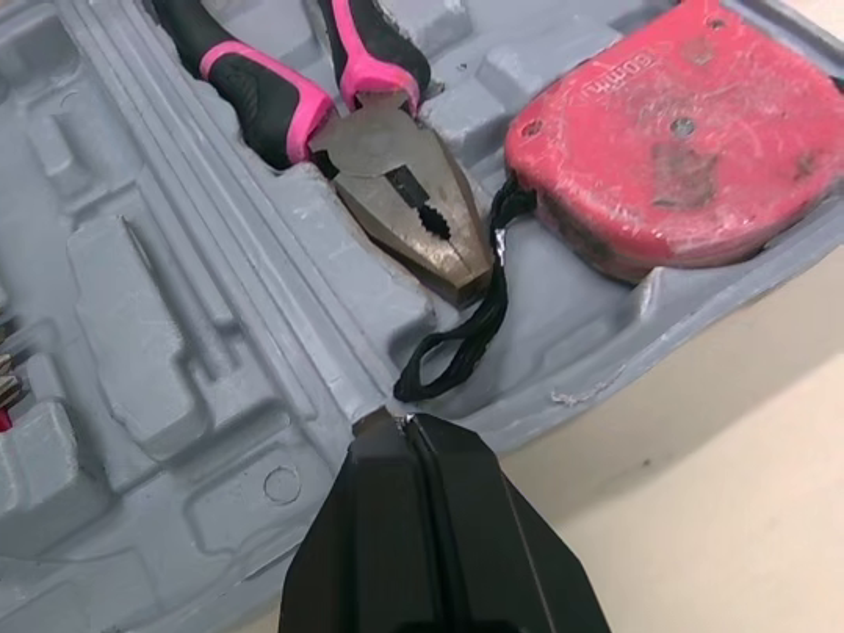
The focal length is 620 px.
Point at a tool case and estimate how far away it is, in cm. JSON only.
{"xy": [209, 317], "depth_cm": 13.4}
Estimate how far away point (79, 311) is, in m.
0.141
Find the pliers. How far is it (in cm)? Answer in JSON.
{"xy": [396, 176], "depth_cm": 13.8}
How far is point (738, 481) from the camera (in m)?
0.117
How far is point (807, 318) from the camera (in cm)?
12.6
